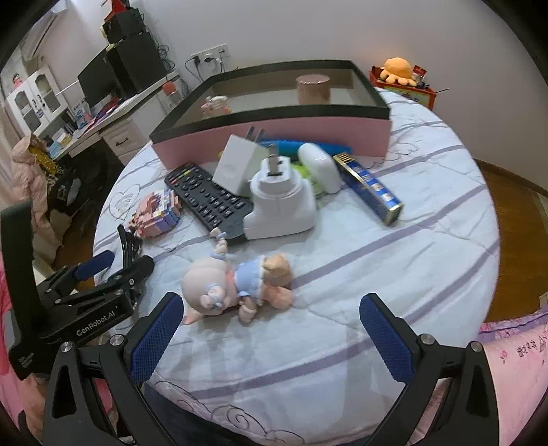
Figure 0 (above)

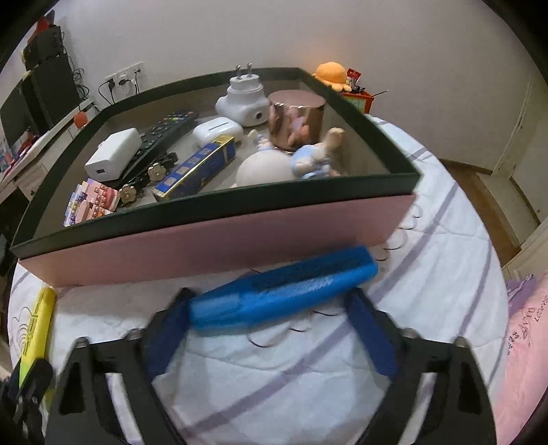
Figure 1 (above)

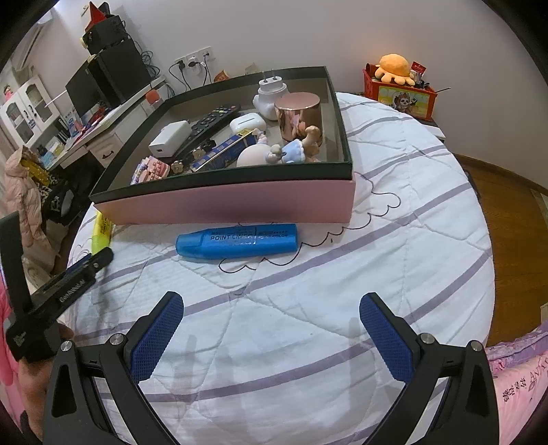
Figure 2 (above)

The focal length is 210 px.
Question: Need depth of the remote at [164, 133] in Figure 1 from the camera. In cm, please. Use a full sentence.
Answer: From where the picture was taken, the remote at [164, 133] in Figure 1 is about 18.7 cm away.

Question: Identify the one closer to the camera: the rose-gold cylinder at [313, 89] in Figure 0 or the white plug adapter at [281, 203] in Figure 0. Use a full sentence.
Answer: Between the rose-gold cylinder at [313, 89] in Figure 0 and the white plug adapter at [281, 203] in Figure 0, the one that comes first in depth is the white plug adapter.

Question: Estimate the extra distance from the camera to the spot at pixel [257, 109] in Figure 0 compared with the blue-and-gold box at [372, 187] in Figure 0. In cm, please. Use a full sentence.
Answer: Behind the blue-and-gold box at [372, 187] in Figure 0, at a greater camera distance, sits the spot at pixel [257, 109] in Figure 0, by 2.4 cm.

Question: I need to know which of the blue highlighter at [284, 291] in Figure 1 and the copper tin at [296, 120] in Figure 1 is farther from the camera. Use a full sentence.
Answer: Of the blue highlighter at [284, 291] in Figure 1 and the copper tin at [296, 120] in Figure 1, the more remote from the camera is the copper tin.

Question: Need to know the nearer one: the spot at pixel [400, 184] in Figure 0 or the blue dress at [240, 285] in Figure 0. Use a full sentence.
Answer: Between the spot at pixel [400, 184] in Figure 0 and the blue dress at [240, 285] in Figure 0, the one closer to the camera is the blue dress at [240, 285] in Figure 0.

